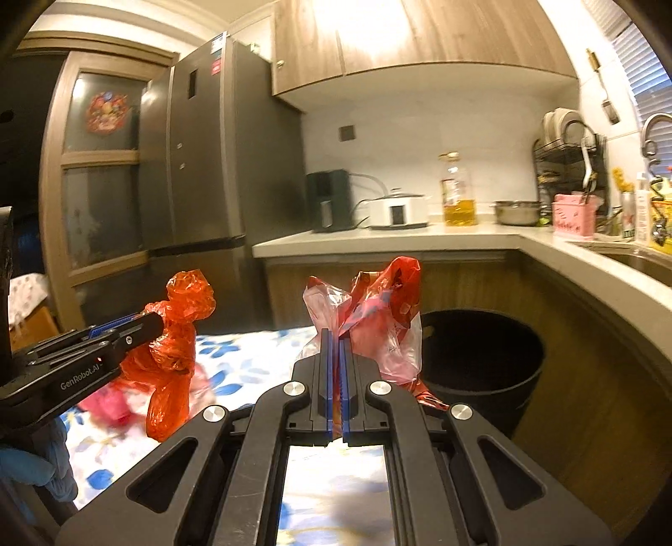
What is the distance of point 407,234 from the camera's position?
33.61 inches

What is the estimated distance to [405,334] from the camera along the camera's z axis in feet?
0.406

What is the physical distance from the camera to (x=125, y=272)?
3.571 feet

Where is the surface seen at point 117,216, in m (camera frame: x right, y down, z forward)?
(-1.212, -0.331, 1.051)

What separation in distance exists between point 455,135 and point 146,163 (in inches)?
64.40

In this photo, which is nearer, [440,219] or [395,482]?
[395,482]

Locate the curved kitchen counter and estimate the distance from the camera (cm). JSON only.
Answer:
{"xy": [546, 243], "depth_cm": 47.4}

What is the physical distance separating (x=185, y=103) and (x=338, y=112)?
85.2cm

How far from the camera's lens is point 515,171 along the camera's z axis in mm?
1052

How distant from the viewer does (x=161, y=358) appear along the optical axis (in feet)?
0.516

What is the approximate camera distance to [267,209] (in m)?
1.110

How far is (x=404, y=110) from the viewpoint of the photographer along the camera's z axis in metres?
1.175

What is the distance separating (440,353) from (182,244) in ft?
3.551

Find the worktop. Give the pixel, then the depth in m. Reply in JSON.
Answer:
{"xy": [252, 357], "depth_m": 0.475}

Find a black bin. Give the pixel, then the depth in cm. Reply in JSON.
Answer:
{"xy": [483, 370], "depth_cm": 38.8}

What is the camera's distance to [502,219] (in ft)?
3.242

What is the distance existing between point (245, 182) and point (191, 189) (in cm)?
24.1

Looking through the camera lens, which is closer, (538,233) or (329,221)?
(538,233)

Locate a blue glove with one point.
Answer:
(38, 462)

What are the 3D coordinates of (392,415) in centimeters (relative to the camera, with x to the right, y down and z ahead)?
(1.7, 4.1, 6.7)
